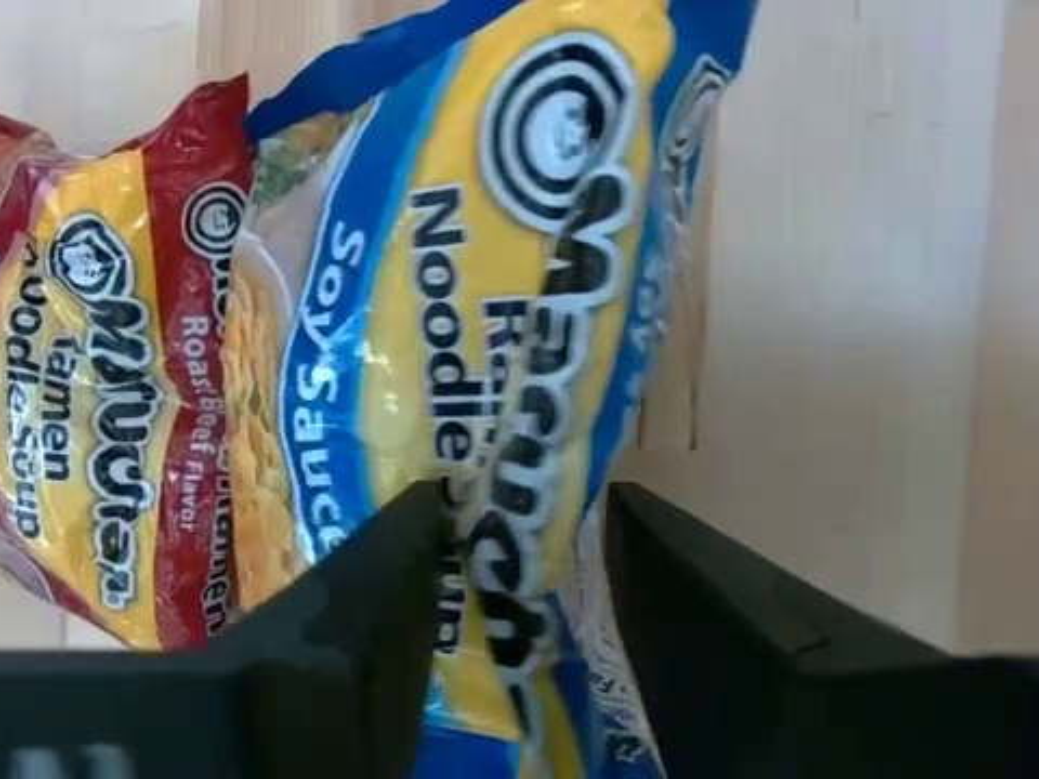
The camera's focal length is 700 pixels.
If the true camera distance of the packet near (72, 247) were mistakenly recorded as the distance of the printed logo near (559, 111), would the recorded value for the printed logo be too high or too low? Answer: Too high
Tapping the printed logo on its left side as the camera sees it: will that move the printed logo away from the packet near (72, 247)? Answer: Yes
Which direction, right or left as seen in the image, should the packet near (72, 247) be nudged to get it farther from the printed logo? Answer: Left
